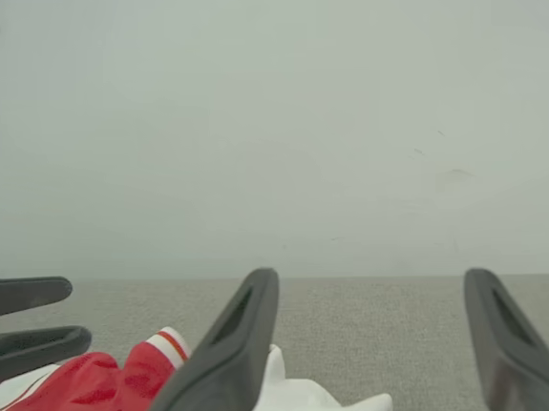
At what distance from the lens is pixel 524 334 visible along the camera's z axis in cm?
7.9

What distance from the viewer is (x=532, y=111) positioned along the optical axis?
536mm

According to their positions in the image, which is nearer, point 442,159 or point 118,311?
point 118,311

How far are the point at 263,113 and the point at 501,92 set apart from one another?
11.43 inches

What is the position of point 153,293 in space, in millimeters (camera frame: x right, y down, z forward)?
(-117, 87, 480)

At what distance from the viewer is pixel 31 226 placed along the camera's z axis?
70.3cm

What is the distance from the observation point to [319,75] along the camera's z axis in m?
0.574

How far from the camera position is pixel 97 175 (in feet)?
2.176

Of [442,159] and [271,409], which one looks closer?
[271,409]

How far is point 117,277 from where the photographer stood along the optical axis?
702mm

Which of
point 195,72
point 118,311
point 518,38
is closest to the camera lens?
point 118,311

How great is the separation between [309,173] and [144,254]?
0.852ft

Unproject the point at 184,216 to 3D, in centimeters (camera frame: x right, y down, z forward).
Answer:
(-11.7, 1.7, 66.0)

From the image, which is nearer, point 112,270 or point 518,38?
point 518,38

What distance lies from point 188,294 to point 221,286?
34 millimetres

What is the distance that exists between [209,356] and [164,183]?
0.582 meters

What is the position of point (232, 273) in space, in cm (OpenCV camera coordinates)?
(-5.8, 9.6, 67.2)

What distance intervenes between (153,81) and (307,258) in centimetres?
29.1

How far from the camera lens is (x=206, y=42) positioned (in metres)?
0.588

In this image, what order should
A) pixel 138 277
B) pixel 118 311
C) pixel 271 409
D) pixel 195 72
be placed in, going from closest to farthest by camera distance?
pixel 271 409 < pixel 118 311 < pixel 195 72 < pixel 138 277

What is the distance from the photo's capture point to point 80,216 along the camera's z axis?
0.686m

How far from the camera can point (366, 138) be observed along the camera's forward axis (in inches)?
23.02

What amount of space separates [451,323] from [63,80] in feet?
1.763
